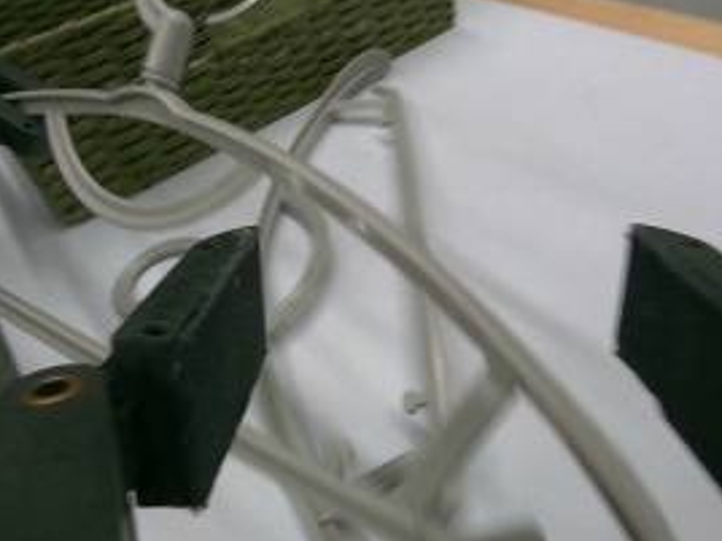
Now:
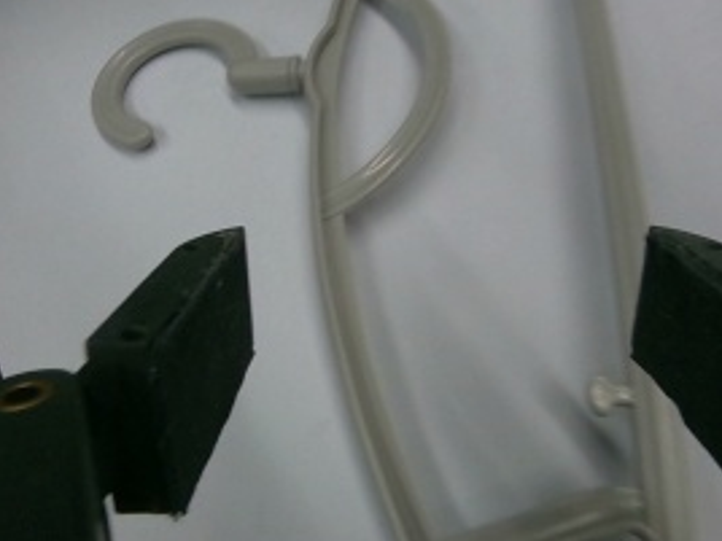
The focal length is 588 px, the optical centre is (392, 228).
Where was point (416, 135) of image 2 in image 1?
[308, 282]
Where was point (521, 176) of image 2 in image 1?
[376, 297]
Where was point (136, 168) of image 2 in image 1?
hidden
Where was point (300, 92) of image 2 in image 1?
hidden
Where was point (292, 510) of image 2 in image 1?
[239, 506]
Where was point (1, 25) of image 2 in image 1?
[51, 259]
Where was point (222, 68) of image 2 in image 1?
hidden
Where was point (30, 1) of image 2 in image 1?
[70, 242]
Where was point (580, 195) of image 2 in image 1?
[412, 301]
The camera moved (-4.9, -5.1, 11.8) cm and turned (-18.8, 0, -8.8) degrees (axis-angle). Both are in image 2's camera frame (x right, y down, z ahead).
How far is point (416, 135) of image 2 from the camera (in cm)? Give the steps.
Match in image 1: (308, 282)
Lens distortion: small
Without the rotation = (308, 282) rotated by (18.8, 0, 8.8) degrees = (313, 73)
Disparity in x = 313 - 416 = -103 px
Pixels from centre = 313 - 392 = -79 px
Depth = (focal length × move right - pixels from centre × move ahead) / disparity = (588 × (-4.9) - (-79) × 11.8) / (-103) = (-2881.2 - (-932.2)) / (-103) = -1949 / (-103) = 18.9 cm
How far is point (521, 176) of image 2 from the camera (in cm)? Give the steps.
Match in image 1: (376, 297)
Lens distortion: small
Without the rotation = (376, 297) rotated by (18.8, 0, 8.8) degrees = (380, 99)
Disparity in x = 380 - 521 = -141 px
Pixels from centre = 380 - 392 = -12 px
Depth = (focal length × move right - pixels from centre × move ahead) / disparity = (588 × (-4.9) - (-12) × 11.8) / (-141) = (-2881.2 - (-141.6)) / (-141) = -2739.6 / (-141) = 19.4 cm
